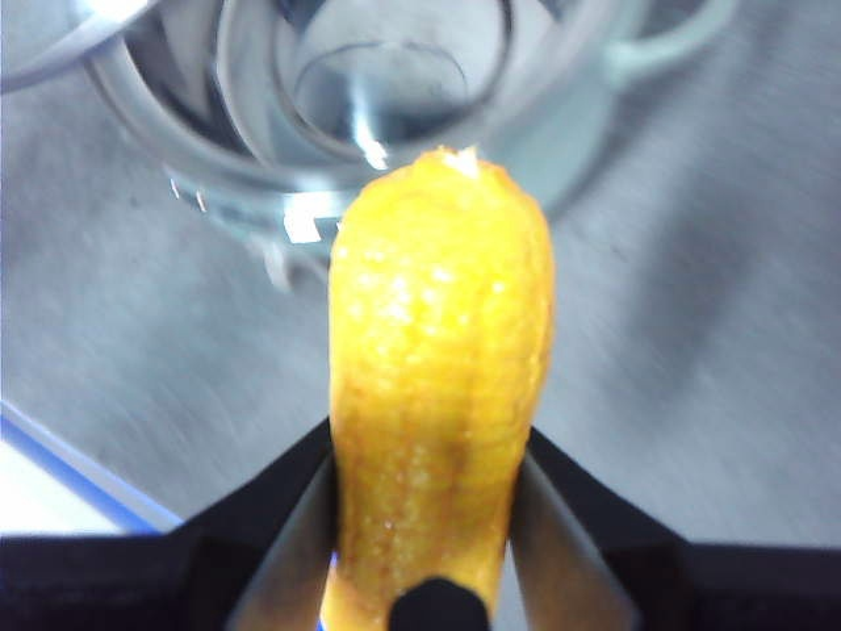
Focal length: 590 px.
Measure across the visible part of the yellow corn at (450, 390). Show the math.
Physical size ≈ 3.6 cm
Opposite edges: (331, 388), (539, 393)
Size in pixels = √((539 - 331)² + (393 - 388)²) = 208 px
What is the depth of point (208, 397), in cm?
36.2
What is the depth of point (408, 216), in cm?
9.1
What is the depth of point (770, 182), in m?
0.316
